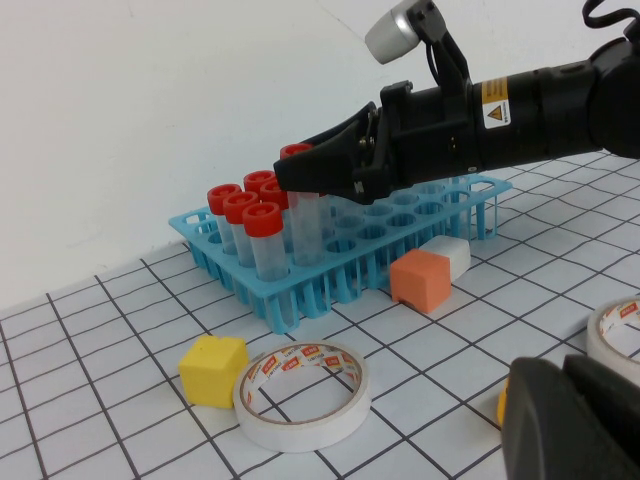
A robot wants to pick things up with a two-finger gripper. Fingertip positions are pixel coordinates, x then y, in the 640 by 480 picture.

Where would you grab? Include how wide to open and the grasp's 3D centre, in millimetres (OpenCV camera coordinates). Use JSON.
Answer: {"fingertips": [[223, 449], [277, 406]], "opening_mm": 47, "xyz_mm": [-46, 117, 396]}

